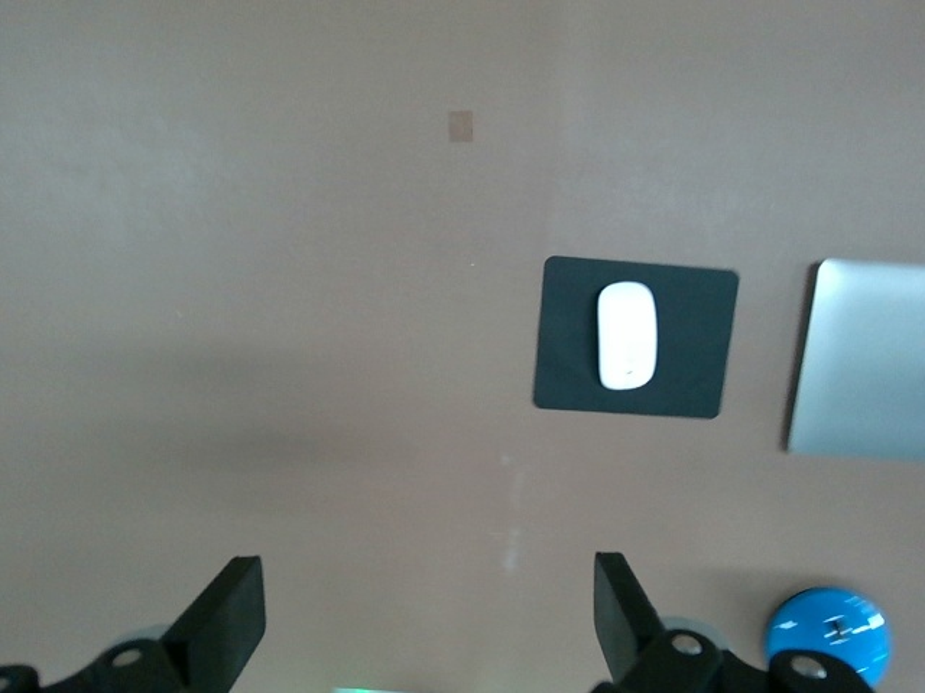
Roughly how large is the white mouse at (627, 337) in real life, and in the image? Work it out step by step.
Physical span ≈ 11.2 cm
Edges: (627, 282), (627, 389)
Span in pixels = 389 - 282 = 107 px
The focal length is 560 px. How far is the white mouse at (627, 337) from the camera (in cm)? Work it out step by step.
Depth = focal length * physical span / span in pixels = 560 * 11.2 / 107 = 58.6 cm
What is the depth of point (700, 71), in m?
0.543
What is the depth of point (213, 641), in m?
0.120
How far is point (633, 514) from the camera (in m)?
0.629
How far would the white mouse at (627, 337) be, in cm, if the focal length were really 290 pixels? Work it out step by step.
Depth = focal length * physical span / span in pixels = 290 * 11.2 / 107 = 30.4 cm
